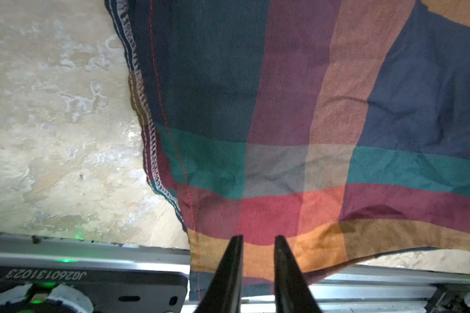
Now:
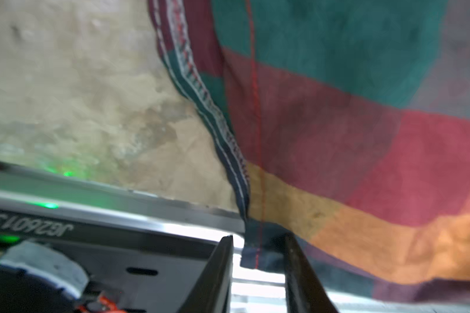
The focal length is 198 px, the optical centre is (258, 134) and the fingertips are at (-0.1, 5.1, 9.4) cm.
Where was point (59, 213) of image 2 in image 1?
[77, 265]
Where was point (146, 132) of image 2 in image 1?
[137, 211]
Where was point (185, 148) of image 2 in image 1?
[158, 216]
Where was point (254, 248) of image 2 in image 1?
[196, 274]
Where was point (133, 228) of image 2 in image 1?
[122, 269]
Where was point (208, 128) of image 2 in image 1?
[171, 204]
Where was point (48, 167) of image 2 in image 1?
[79, 236]
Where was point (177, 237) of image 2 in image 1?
[151, 272]
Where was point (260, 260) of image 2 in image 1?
[200, 282]
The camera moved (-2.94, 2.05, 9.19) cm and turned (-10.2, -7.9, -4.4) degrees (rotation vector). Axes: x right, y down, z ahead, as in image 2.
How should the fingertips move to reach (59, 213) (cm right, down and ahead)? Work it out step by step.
In image 1: (77, 265)
Lens distortion: small
Corrected for the turn = (77, 265) rotated by (10.2, 7.9, 4.4) degrees = (127, 199)
Shift in x = 127 - 59 = 68 px
Pixels from centre = 127 - 258 = -131 px
Depth = (focal length * move right - pixels from centre * move ahead) / shift = (198 * (-2.94) - (-131) * 9.19) / 68 = (-582.12 - (-1203.89)) / 68 = 621.77 / 68 = 9.1 cm
Right of the camera ~ -9.1 cm
Down from the camera ~ 3.4 cm
From the fingertips = (right, down, depth) - fingertips = (-9.1, 3.4, 9.1) - (-0.1, 5.1, 9.4) = (-9.0, -1.7, -0.3) cm
Between the fingers? no
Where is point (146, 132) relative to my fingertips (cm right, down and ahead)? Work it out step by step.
In image 1: (137, 211)
Lens distortion: small, but non-square pixels can throw off triangulation
Estimated depth ~ 7.6 cm
Right of the camera = (x - centre x) * depth / focal length = (146 - 258) * 7.6 / 198 = -4.3 cm
Down from the camera = (y - centre y) * depth / focal length = (132 - 134) * 7.6 / 198 = -0.1 cm
From the fingertips = (right, down, depth) - fingertips = (-4.3, -0.1, 7.6) - (-0.1, 5.1, 9.4) = (-4.2, -5.2, -1.8) cm
Between the fingers? no
